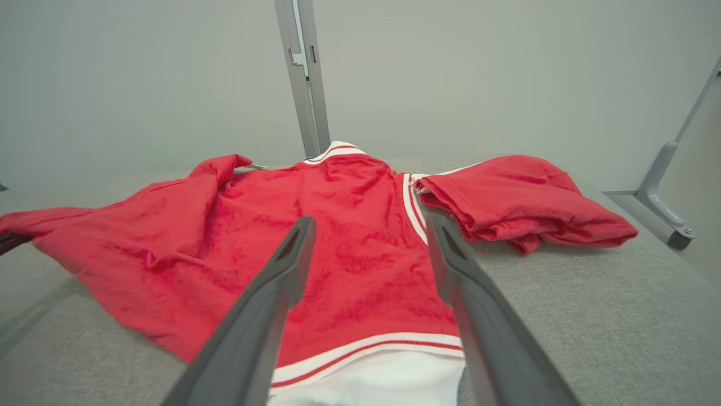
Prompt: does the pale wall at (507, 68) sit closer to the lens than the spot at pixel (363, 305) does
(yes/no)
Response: no

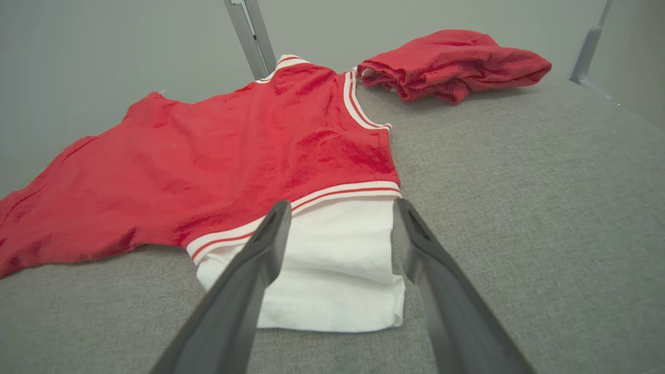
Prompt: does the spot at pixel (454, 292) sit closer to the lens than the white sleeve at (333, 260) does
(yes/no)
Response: yes

